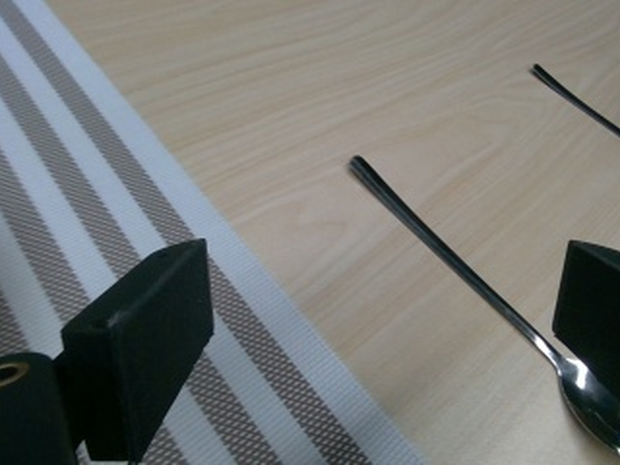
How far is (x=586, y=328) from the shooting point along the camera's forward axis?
0.082 meters

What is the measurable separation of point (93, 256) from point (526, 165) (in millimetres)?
226

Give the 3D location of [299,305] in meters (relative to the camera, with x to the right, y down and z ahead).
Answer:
(-0.004, 0.030, 0.173)

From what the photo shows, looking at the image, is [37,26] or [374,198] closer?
[374,198]

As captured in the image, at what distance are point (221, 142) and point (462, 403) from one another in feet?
0.543

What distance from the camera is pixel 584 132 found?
0.850 ft

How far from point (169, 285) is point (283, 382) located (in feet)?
0.297

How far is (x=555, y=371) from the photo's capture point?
0.540ft

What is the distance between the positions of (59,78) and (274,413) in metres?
0.209

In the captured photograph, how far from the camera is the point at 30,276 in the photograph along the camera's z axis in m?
0.170

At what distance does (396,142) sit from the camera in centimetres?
23.5

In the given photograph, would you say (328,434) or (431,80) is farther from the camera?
(431,80)

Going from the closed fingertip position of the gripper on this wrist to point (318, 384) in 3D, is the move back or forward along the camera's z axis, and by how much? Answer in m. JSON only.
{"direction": "forward", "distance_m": 0.043}

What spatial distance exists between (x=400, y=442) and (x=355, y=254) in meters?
0.078

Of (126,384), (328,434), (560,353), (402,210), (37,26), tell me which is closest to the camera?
(126,384)

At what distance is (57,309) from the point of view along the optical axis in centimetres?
16.3

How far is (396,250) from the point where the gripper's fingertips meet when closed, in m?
0.082

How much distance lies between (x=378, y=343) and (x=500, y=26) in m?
0.297

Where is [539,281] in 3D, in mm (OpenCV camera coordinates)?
(109, 23, 190)

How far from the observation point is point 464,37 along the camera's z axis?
0.311 m

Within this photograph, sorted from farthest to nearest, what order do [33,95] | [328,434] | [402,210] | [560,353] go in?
[33,95], [402,210], [560,353], [328,434]

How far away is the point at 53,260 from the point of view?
0.175 m

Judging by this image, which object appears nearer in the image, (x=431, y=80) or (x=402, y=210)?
(x=402, y=210)

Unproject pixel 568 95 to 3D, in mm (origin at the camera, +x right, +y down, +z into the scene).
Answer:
(183, -97, 281)

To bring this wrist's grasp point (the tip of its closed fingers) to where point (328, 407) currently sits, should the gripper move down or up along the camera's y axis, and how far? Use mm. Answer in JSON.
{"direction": "down", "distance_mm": 55}

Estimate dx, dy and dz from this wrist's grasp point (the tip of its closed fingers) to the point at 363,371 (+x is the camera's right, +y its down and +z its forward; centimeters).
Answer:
(0.1, 4.5, 4.7)

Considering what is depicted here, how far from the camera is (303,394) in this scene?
15.3 centimetres
